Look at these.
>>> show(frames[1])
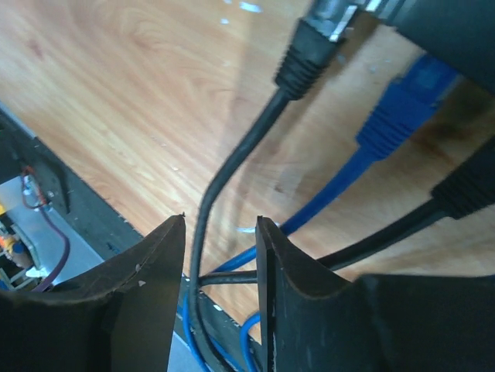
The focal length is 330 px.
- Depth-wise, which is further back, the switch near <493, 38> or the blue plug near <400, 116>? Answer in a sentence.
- In this photo, of the switch near <493, 38> and the blue plug near <400, 116>, the more distant one is the blue plug.
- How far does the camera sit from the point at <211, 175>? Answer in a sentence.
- In this image, the depth of the point at <211, 175> is roughly 18.1 cm.
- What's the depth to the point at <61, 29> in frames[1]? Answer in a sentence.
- The depth of the point at <61, 29> in frames[1] is 20.0 cm.
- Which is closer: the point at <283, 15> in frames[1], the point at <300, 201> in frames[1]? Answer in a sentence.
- Weighing the point at <283, 15> in frames[1] against the point at <300, 201> in frames[1] for camera distance, the nearer is the point at <283, 15> in frames[1].
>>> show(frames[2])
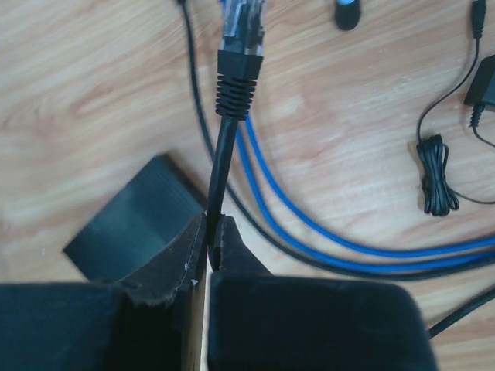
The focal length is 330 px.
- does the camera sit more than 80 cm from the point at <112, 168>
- nope
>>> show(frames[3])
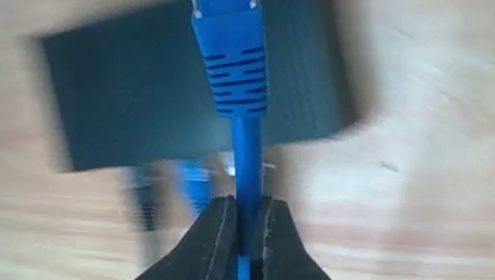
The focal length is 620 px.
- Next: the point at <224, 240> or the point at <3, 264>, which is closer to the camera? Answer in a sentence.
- In this photo, of the point at <224, 240> and the point at <3, 264>, the one closer to the camera is the point at <224, 240>.
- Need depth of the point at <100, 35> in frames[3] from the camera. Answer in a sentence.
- Relative to the camera, the point at <100, 35> in frames[3] sits at a depth of 26.4 cm.
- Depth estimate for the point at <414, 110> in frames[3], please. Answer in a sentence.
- Seen from the camera, the point at <414, 110> in frames[3] lies at a depth of 23.4 cm.
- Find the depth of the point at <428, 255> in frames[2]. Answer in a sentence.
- The point at <428, 255> in frames[2] sits 28.5 cm from the camera.
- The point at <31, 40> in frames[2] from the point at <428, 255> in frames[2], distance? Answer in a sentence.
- Taking depth into account, the point at <31, 40> in frames[2] and the point at <428, 255> in frames[2] are 40.7 cm apart.
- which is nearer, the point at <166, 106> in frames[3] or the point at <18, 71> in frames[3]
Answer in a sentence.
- Between the point at <166, 106> in frames[3] and the point at <18, 71> in frames[3], the lens is nearest to the point at <166, 106> in frames[3].
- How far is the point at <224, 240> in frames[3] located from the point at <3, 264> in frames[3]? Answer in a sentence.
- Between the point at <224, 240> in frames[3] and the point at <3, 264> in frames[3], the distance is 29.9 cm.
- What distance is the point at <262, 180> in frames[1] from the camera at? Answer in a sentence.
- The z-distance from the camera to the point at <262, 180> in frames[1] is 15.9 cm.
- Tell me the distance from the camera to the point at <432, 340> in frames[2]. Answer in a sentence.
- The distance between the lens and the point at <432, 340> in frames[2] is 30.2 cm.
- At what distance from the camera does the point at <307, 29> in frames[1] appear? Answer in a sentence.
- The point at <307, 29> in frames[1] has a depth from the camera of 9.1 cm.
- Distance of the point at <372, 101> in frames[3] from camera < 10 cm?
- nope
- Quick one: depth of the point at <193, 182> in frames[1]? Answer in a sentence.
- The camera's distance to the point at <193, 182> in frames[1] comes out to 19.5 cm.
